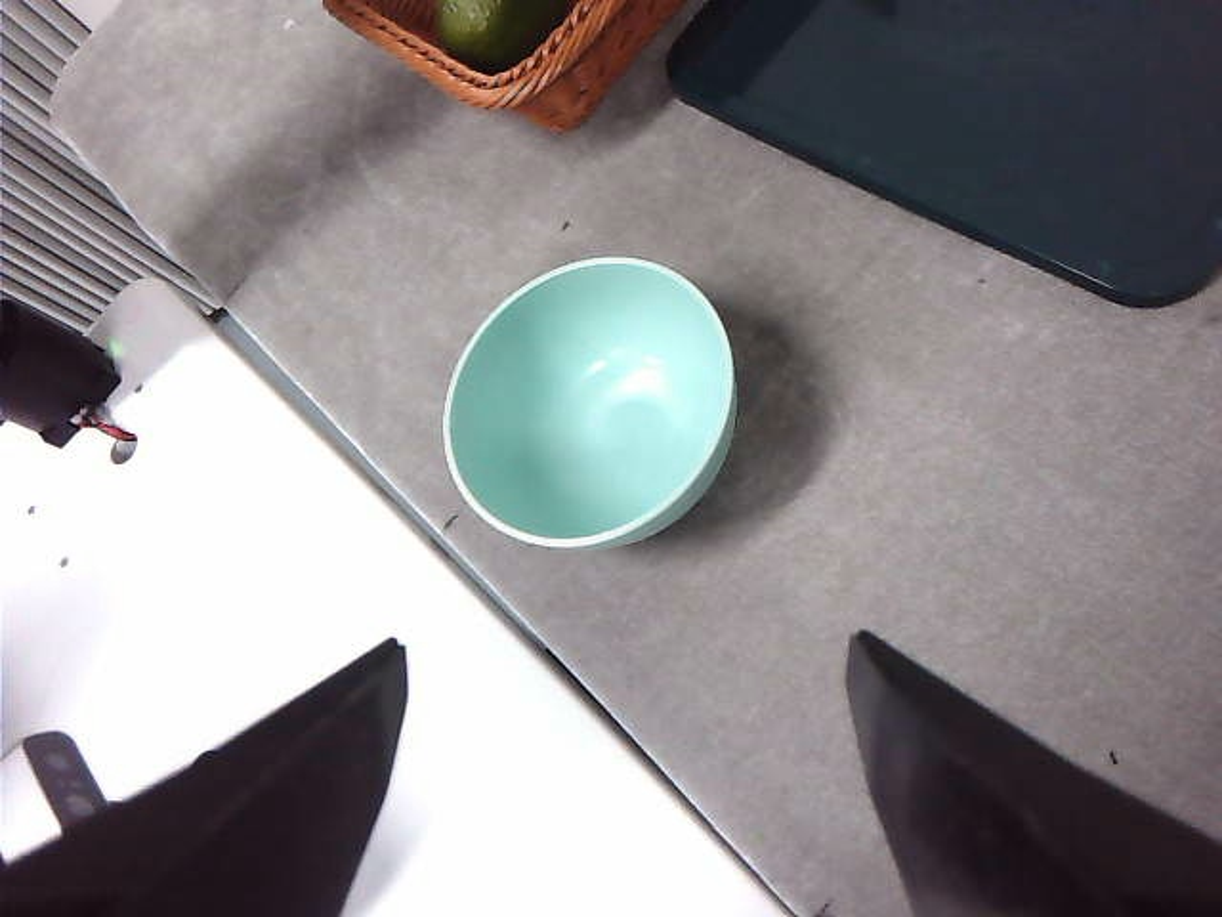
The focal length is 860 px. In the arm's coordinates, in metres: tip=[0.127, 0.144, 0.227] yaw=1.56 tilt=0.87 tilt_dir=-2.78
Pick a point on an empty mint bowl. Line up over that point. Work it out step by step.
Empty mint bowl: pixel (590, 405)
Where the gripper would land: (860, 774)
Gap right in the picture ≈ -0.099 m
Gap up in the picture ≈ 0.154 m
Picture right, in the arm's axes = (cos(yaw), sin(yaw)) = (cos(1.56), sin(1.56)) = (0.011, 1.000)
Picture up, in the arm's axes = (-sin(yaw), cos(yaw)) = (-1.000, 0.011)
Move = gap right × picture right + gap up × picture up = -0.099 × (0.011, 1.000) + 0.154 × (-1.000, 0.011) = (-0.155, -0.097) m
Goal = tip + move = (0.127, 0.144) + (-0.155, -0.097) = (-0.028, 0.047) m
Length of the move = √((-0.155)² + (-0.097)²) = 0.183 m
Lined up before moving (within 0.02 m)? 0.183 ≥ 0.02, so no
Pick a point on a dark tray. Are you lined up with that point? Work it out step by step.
Dark tray: pixel (993, 136)
Where the gripper would land: (860, 774)
Gap right in the picture ≈ 0.081 m
Gap up in the picture ≈ 0.247 m
Picture right, in the arm's axes = (cos(yaw), sin(yaw)) = (cos(1.56), sin(1.56)) = (0.011, 1.000)
Picture up, in the arm's axes = (-sin(yaw), cos(yaw)) = (-1.000, 0.011)
Move = gap right × picture right + gap up × picture up = 0.081 × (0.011, 1.000) + 0.247 × (-1.000, 0.011) = (-0.246, 0.084) m
Goal = tip + move = (0.127, 0.144) + (-0.246, 0.084) = (-0.119, 0.228) m
Length of the move = √((-0.246)² + 0.084²) = 0.260 m
Lined up (within 0.02 m)? 0.260 ≥ 0.02, so no
